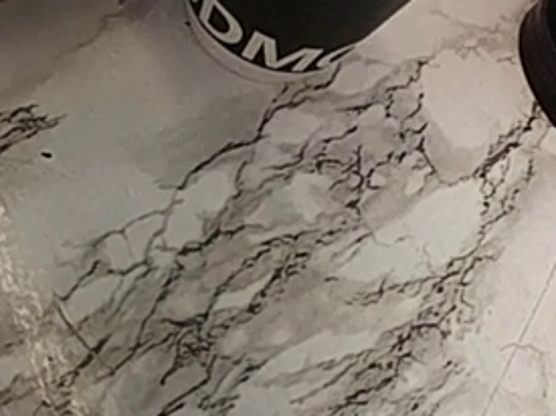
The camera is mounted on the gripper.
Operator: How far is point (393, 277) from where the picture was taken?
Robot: ~240 mm
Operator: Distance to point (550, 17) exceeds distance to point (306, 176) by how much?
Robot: ~49 mm
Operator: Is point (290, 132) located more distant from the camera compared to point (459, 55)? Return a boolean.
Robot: false
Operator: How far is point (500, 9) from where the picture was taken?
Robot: ~309 mm
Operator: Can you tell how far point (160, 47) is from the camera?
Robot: ~237 mm
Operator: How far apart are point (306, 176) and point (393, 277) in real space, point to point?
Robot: ~47 mm
